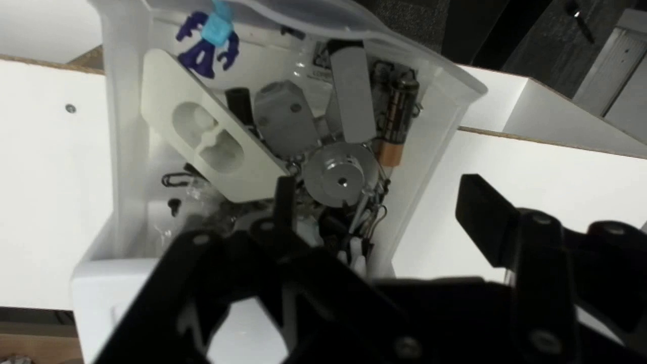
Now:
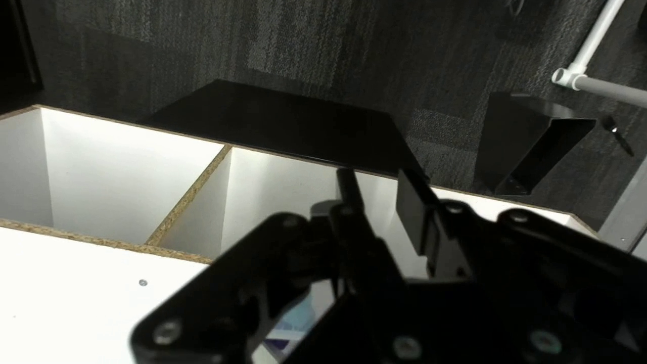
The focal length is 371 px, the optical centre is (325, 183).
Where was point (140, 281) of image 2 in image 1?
[67, 106]
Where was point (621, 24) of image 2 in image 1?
out of view
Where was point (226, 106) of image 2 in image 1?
out of view
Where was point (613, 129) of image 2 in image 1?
[576, 14]
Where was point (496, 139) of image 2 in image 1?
[460, 26]
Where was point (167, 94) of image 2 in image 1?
out of view
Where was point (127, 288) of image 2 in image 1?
[54, 116]
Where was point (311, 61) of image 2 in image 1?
out of view
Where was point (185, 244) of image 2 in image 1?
hidden
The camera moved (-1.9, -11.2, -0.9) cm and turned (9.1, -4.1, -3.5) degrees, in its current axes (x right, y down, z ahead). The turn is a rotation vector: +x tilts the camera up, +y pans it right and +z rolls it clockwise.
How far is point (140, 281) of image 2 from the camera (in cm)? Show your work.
Match in image 1: (67, 106)
Lens distortion: small
With the camera's turn undone = (67, 106) rotated by (-9.1, 4.1, 3.5) degrees = (113, 154)
Disparity in y = 154 - 281 = -127 px
Pixels from centre = 154 - 183 = -29 px
Depth = (focal length * move down - pixels from centre * move ahead) / disparity = (371 * (-11.2) - (-29) * (-0.9)) / (-127) = (-4155.2 - 26.1) / (-127) = -4181.3 / (-127) = 32.9 cm
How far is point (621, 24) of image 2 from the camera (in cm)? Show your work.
Match in image 1: out of view, so can't triangulate
Depth ≈ 97.1 cm
